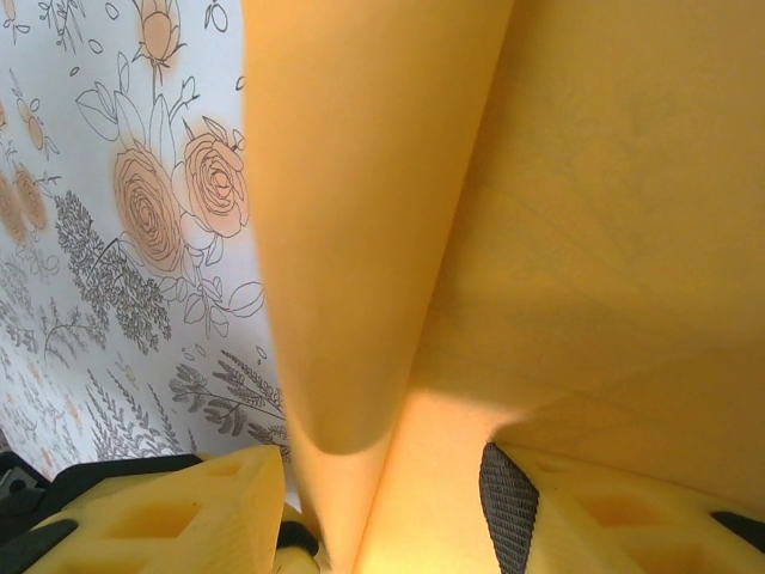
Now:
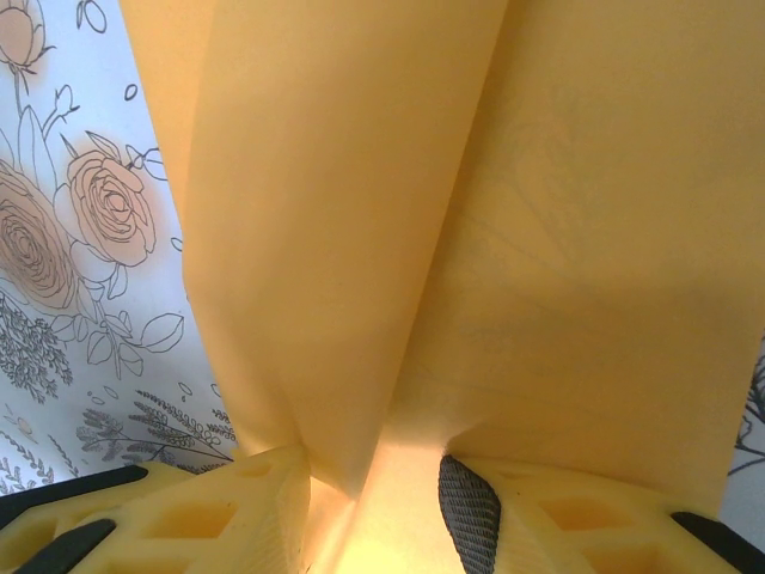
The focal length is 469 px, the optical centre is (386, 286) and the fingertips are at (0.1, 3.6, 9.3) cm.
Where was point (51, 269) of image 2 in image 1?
[164, 236]
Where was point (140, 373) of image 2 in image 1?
[225, 335]
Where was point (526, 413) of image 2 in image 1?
[575, 406]
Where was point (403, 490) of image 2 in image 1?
[446, 471]
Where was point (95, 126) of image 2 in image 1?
[210, 112]
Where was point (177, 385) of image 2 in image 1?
[255, 349]
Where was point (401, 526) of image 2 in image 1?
[444, 504]
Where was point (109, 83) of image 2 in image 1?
[225, 74]
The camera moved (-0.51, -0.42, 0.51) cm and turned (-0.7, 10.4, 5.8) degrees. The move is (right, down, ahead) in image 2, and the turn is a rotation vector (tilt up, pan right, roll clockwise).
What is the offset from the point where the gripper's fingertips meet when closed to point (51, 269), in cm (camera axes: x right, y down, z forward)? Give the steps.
In image 1: (164, 236)
Lens distortion: small
With the camera's turn undone = (164, 236) rotated by (0.7, -10.4, -5.8) degrees = (43, 254)
Disparity in y = 254 - 269 = -15 px
Pixels from centre = 254 - 286 = -32 px
Depth = (focal length * move down - pixels from centre * move ahead) / disparity = (469 * (-0.42) - (-32) * 0.51) / (-15) = (-196.98 - (-16.32)) / (-15) = -180.66 / (-15) = 12.0 cm
Right of the camera: about -8.7 cm
Down from the camera: about -0.4 cm
Offset = (right, down, depth) - fingertips = (-8.7, -0.4, 12.0) - (0.1, 3.6, 9.3) = (-8.8, -4.0, 2.7) cm
Between the fingers? no
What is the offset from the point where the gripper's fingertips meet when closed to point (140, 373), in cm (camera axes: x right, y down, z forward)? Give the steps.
In image 1: (225, 335)
Lens distortion: small
With the camera's turn undone = (225, 335) rotated by (0.7, -10.4, -5.8) degrees = (129, 355)
Disparity in y = 355 - 373 = -18 px
Pixels from centre = 355 - 286 = 69 px
Depth = (focal length * move down - pixels from centre * move ahead) / disparity = (469 * (-0.42) - 69 * 0.51) / (-18) = (-196.98 - 35.19) / (-18) = -232.17 / (-18) = 12.9 cm
Right of the camera = (x - centre x) * depth / focal length = (140 - 386) * 12.9 / 469 = -6.8 cm
Down from the camera = (y - centre y) * depth / focal length = (373 - 286) * 12.9 / 469 = 2.4 cm
Offset = (right, down, depth) - fingertips = (-6.8, 2.4, 12.9) - (0.1, 3.6, 9.3) = (-6.9, -1.2, 3.6) cm
Between the fingers? no
